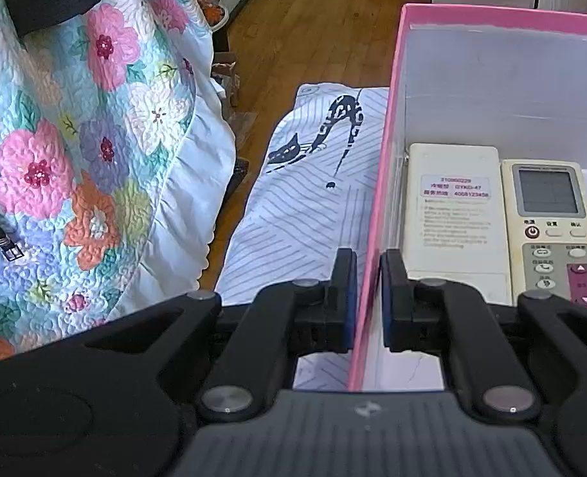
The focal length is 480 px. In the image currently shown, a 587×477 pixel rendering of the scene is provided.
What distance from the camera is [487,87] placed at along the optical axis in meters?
0.228

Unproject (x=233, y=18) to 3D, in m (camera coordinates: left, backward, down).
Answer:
(0.294, -1.975, -0.966)

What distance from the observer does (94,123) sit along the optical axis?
0.852 metres

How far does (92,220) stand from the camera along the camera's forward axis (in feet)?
2.614

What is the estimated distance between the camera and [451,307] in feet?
0.287

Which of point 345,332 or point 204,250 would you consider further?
point 204,250

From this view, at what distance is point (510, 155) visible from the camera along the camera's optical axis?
10.35 inches

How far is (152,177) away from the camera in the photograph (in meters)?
1.002

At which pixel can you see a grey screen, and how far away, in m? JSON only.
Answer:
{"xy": [548, 191], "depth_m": 0.240}

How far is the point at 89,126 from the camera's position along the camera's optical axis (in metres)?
0.837

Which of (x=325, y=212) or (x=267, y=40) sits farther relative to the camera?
(x=267, y=40)

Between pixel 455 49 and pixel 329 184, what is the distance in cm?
11.4

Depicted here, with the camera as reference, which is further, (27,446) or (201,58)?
(201,58)

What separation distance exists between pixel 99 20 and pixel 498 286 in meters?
0.891

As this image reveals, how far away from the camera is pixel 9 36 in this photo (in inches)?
22.81

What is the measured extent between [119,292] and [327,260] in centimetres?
75.4

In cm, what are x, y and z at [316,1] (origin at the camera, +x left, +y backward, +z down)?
(-8.3, -198.9, -107.1)

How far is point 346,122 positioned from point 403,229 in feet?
0.372
